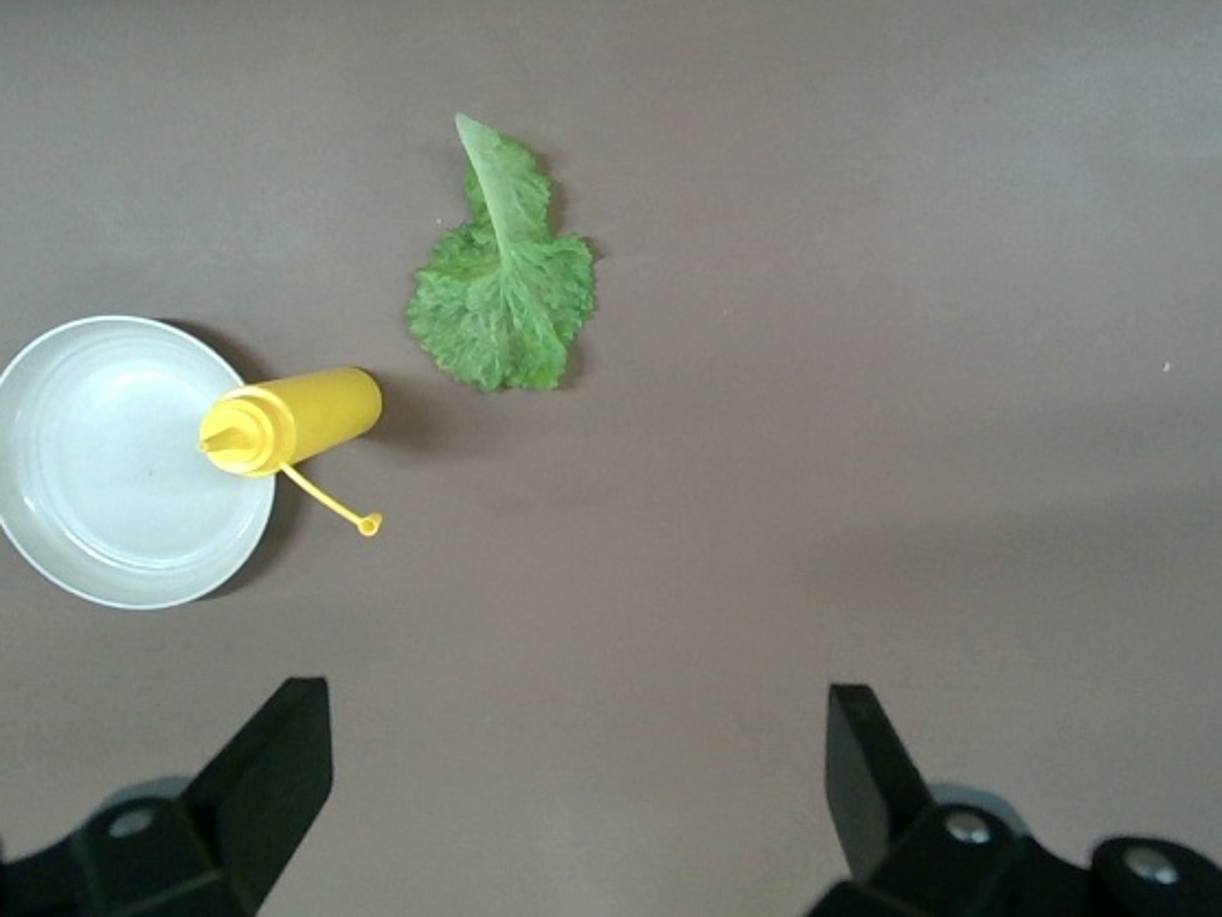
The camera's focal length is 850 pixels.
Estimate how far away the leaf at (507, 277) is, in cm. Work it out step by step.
Actual span ≈ 14.6 cm
Edges: (478, 388), (537, 167)
Span in pixels = √((537 − 478)² + (388 − 167)²) = 229 px
Depth = focal length × actual span ÷ span in pixels = 850 × 14.6 ÷ 229 = 54.2 cm
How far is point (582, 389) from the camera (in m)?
0.562
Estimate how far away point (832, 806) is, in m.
0.143
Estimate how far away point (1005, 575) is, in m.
0.565
